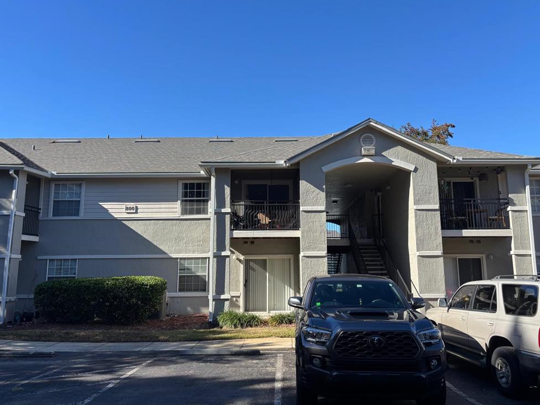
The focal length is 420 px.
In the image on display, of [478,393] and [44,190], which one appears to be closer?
[478,393]

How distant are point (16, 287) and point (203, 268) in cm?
662

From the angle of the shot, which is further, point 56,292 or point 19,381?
point 56,292

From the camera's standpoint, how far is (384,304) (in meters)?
6.50

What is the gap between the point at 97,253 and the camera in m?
16.2

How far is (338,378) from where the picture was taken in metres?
5.00

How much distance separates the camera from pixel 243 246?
16192 millimetres

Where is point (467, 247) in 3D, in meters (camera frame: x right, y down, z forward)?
(7.35, 1.67, 15.66)

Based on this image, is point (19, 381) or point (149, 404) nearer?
point (149, 404)

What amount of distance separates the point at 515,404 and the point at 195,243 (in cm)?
1208

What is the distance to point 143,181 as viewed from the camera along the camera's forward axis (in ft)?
54.2

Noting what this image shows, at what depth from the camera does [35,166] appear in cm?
1595

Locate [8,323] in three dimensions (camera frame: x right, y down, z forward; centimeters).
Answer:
(-877, 405, 1426)

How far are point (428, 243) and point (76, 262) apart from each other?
504 inches

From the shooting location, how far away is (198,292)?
52.2 ft

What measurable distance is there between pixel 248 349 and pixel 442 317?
4.41m

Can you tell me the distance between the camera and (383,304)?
6.51m

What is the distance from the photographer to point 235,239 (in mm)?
15670

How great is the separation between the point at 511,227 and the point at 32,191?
1769 cm

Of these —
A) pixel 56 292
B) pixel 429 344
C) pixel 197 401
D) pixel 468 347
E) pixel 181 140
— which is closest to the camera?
pixel 429 344

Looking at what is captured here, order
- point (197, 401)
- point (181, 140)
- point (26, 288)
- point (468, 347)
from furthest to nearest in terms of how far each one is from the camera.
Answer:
point (181, 140), point (26, 288), point (468, 347), point (197, 401)

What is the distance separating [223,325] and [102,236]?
20.7ft

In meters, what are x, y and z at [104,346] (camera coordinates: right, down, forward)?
(-4.25, 3.70, 10.91)
